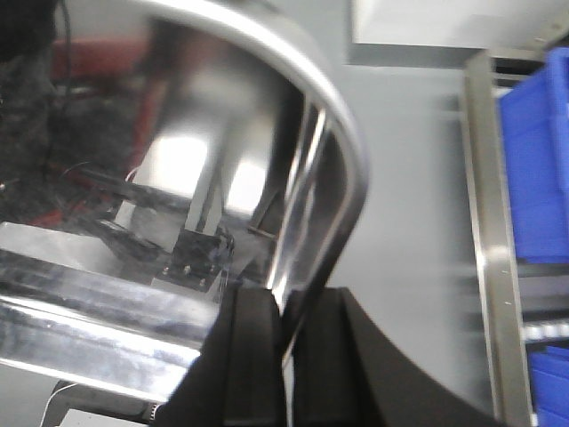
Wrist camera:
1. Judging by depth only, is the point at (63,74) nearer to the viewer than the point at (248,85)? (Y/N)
N
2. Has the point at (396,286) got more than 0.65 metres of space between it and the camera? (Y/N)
Y
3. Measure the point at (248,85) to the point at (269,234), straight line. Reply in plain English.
About 0.106 metres.
